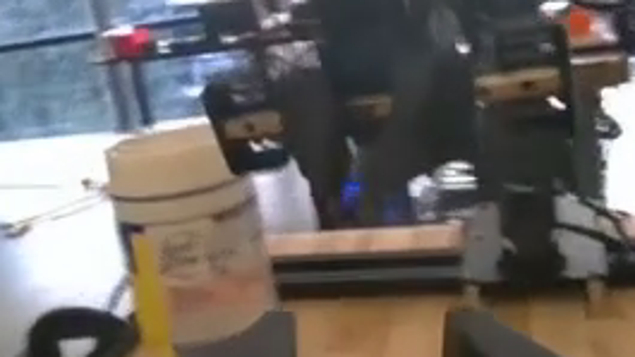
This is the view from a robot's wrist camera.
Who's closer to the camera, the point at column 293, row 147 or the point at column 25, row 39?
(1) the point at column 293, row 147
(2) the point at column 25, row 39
1
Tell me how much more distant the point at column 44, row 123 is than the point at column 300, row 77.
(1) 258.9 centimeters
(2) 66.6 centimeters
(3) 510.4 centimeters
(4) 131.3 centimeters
3
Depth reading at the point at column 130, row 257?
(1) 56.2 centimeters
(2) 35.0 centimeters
1
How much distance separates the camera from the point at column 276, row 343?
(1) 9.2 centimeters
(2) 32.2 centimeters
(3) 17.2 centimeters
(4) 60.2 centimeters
1
